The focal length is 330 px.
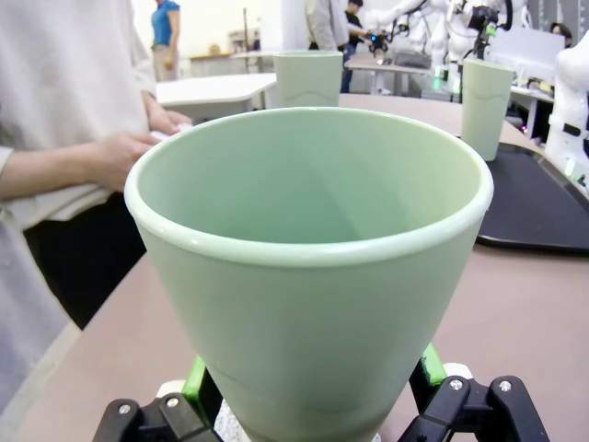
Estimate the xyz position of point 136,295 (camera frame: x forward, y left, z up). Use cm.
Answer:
(26.5, 13.5, -5.8)

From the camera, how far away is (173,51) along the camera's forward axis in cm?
275.7

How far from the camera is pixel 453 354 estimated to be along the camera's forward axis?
0.203 m

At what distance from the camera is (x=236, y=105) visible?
119.1 cm

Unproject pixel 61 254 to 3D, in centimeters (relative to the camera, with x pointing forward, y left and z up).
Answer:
(45.3, 37.5, -4.4)

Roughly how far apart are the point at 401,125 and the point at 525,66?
98.46 inches

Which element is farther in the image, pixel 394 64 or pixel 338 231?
pixel 394 64

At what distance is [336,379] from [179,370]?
17.4 cm

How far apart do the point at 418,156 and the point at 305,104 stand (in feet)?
1.048

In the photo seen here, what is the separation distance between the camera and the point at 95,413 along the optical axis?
16.8cm

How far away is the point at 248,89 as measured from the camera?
114.8cm

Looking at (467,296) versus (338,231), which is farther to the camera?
(467,296)

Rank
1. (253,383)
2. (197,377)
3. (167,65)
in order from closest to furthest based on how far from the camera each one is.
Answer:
1. (253,383)
2. (197,377)
3. (167,65)

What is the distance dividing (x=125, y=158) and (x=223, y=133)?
0.371m

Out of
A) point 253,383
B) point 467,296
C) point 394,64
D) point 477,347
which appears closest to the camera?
point 253,383

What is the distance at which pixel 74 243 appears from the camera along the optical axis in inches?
18.02

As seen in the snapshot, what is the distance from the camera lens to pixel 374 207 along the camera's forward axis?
0.110 metres

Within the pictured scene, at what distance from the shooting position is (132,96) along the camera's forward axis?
0.499 m

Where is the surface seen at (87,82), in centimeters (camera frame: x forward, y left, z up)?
(40.7, 30.9, 21.8)

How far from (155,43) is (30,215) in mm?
3069

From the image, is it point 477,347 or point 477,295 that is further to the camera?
point 477,295

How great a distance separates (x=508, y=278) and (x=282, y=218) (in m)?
0.251

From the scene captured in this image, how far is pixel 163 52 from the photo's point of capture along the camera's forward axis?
274.6 centimetres
